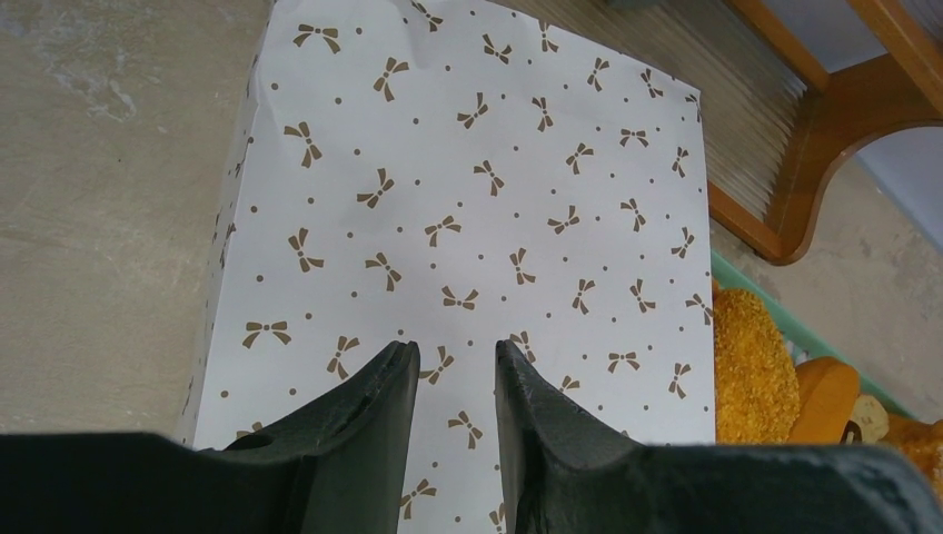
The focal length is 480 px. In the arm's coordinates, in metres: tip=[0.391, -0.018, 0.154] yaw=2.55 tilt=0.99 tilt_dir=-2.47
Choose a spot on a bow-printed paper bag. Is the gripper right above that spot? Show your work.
Bow-printed paper bag: at (463, 210)
Spot straight below the gripper: (361, 330)
Offset right in the image ≈ 0.032 m
Offset up in the image ≈ 0.059 m
Image right, in the arm's axes = (cos(yaw), sin(yaw)) = (cos(2.55), sin(2.55)) = (-0.830, 0.558)
Image up, in the arm's axes = (-sin(yaw), cos(yaw)) = (-0.558, -0.830)
Move = offset right × image right + offset up × image up = 0.032 × (-0.830, 0.558) + 0.059 × (-0.558, -0.830) = (-0.059, -0.031) m
Target = tip + move = (0.391, -0.018) + (-0.059, -0.031) = (0.332, -0.049) m
Distance to move = √((-0.059)² + (-0.031)²) = 0.067 m
Lined up (within 0.02 m)? 0.067 ≥ 0.02, so no
